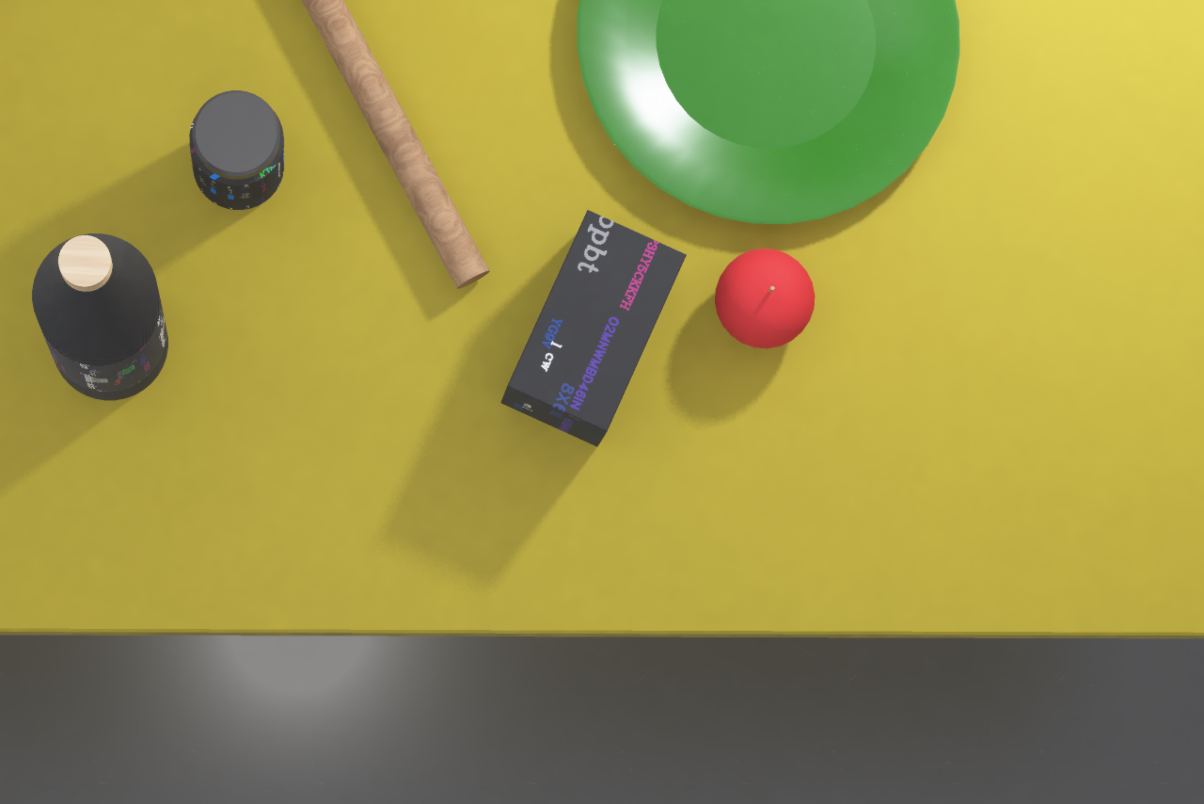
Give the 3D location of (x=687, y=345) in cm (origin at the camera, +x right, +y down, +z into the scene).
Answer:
(5.7, -3.7, 246.9)

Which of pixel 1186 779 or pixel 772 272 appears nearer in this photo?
pixel 772 272

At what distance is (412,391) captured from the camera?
245.0 cm

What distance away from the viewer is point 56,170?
245.1cm

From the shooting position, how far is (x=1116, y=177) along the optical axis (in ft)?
8.233

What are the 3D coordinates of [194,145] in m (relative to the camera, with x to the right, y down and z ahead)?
(-0.258, -0.162, 2.354)

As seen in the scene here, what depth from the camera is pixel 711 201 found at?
97.08 inches

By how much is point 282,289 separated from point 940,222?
44.2 centimetres

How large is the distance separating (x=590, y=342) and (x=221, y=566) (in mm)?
283

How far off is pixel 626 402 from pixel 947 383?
0.215m

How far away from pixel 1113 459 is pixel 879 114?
0.278m

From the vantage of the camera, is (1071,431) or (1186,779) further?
(1186,779)

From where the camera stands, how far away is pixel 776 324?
2421 mm

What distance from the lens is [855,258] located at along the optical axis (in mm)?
2487

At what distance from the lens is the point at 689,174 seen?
247.1cm

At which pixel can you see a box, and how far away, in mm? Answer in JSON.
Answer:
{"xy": [593, 329], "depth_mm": 2388}

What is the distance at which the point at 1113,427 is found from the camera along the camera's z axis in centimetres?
248.5
